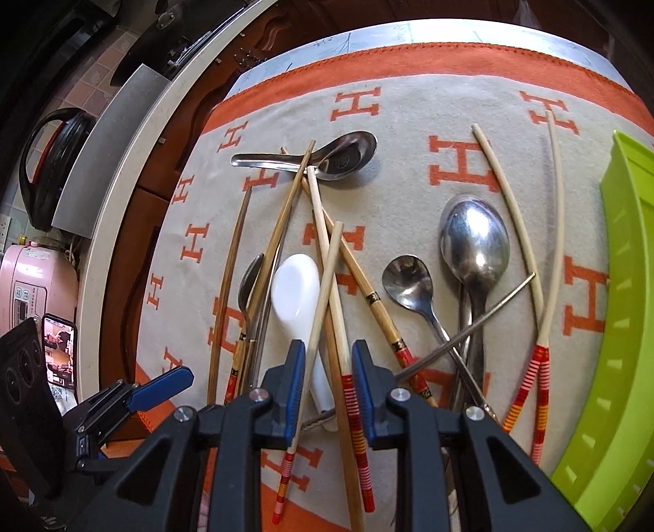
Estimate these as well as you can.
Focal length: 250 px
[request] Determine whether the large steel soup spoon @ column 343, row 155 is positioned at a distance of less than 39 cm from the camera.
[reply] yes
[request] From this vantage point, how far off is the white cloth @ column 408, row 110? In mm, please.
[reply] approx. 158 mm
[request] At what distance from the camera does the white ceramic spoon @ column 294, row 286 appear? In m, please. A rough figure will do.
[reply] approx. 0.16 m
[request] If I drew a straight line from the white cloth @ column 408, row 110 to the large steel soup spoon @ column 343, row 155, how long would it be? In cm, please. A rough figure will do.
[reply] approx. 7 cm
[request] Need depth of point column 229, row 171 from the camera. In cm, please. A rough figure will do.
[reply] approx. 25 cm
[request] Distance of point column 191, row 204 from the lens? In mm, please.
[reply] approx. 276 mm
